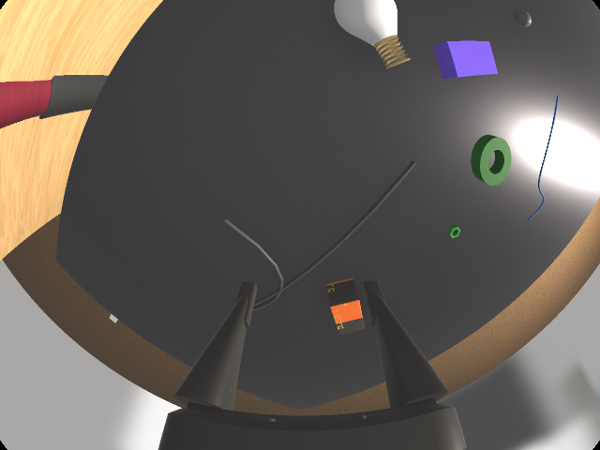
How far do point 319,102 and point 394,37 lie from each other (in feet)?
0.322

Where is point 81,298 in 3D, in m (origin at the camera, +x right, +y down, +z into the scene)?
(-2.133, 0.717, 1.430)

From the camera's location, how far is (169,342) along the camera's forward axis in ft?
1.320

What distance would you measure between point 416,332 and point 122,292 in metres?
0.577

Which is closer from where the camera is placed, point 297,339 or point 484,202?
point 484,202

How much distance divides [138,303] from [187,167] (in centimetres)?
30.1

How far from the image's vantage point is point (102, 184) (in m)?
0.235

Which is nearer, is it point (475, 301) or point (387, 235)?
point (387, 235)

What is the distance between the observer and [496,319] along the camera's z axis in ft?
5.137

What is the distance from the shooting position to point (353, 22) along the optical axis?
0.133m

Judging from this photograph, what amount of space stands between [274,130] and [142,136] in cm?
15.8

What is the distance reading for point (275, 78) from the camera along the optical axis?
191mm

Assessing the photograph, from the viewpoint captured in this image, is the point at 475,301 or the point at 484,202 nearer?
the point at 484,202

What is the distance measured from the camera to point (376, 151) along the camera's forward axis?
0.740ft

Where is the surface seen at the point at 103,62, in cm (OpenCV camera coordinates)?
(-32.7, -27.1, 21.1)

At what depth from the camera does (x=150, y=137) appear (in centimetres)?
21.2

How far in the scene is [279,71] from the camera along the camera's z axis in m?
0.188
